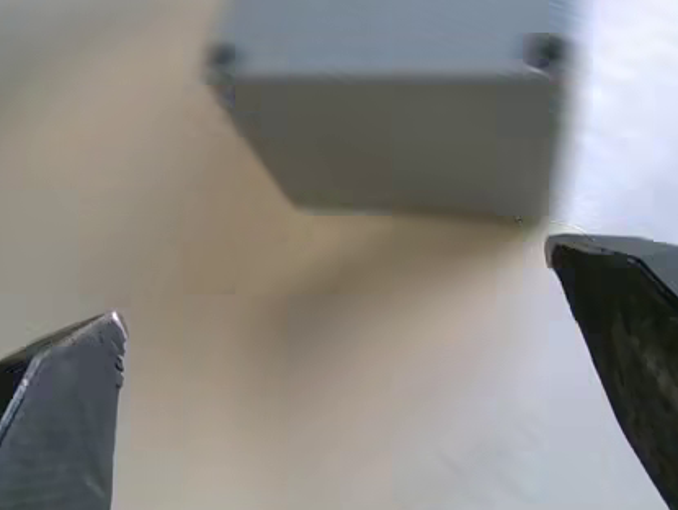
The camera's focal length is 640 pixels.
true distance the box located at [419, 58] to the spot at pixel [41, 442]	0.098 m
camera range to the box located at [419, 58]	0.129 m
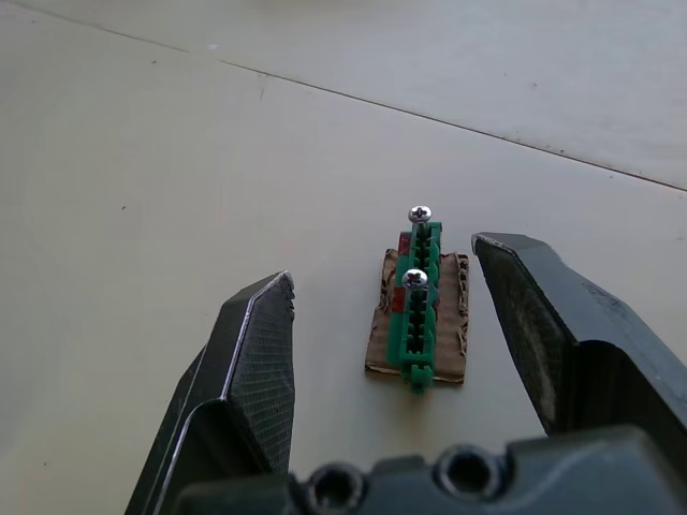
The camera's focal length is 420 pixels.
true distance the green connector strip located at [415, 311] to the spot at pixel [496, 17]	0.158 m
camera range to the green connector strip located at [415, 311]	0.101 m
